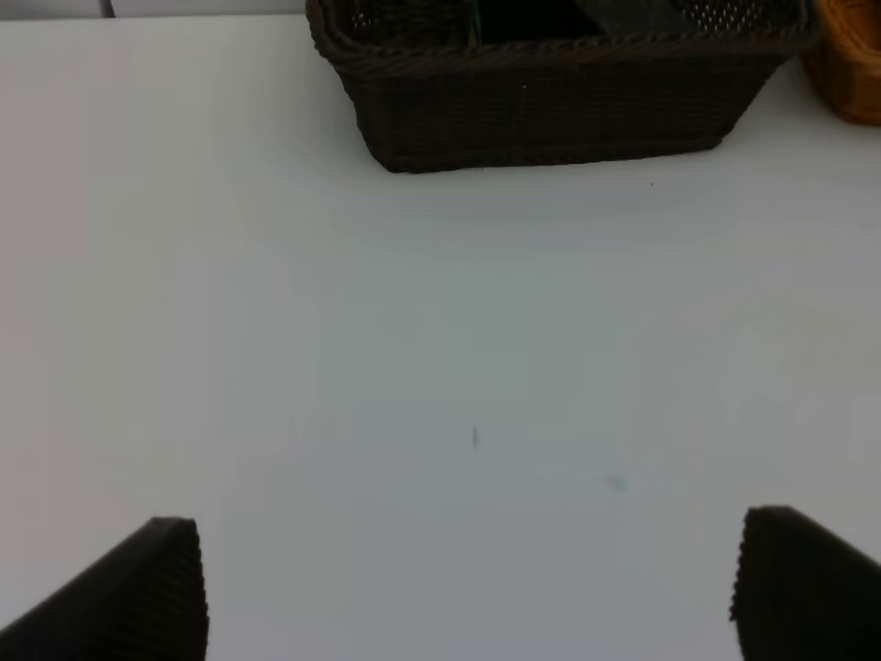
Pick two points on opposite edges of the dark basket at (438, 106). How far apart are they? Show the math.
Real size ≈ 24.8 cm
Opposite edges: (344, 86), (761, 86)
Size in pixels = 761 − 344 = 417 px
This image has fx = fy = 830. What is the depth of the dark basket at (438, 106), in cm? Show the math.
Depth = focal length × real size / size in pixels = 830 × 24.8 / 417 = 49.4 cm
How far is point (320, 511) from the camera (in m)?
0.403
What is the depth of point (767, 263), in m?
0.514
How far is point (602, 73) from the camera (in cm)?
47.3
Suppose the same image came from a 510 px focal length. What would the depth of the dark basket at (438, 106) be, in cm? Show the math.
Depth = focal length × real size / size in pixels = 510 × 24.8 / 417 = 30.3 cm
